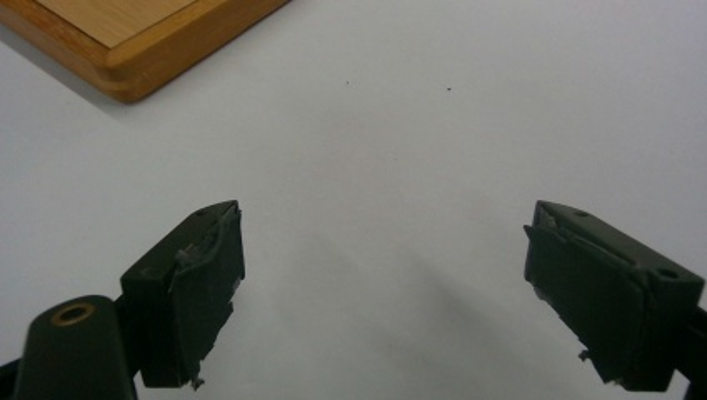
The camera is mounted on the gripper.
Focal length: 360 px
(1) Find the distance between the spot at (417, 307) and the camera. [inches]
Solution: The depth is 4.8 inches.
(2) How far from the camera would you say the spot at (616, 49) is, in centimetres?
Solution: I'd say 21.1 centimetres.
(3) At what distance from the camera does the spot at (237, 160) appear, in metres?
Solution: The depth is 0.142 metres.
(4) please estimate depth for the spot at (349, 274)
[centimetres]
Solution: Depth: 12.4 centimetres.
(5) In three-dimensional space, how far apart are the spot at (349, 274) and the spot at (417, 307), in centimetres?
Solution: approx 2.5 centimetres
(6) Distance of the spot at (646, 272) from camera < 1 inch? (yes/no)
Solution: no
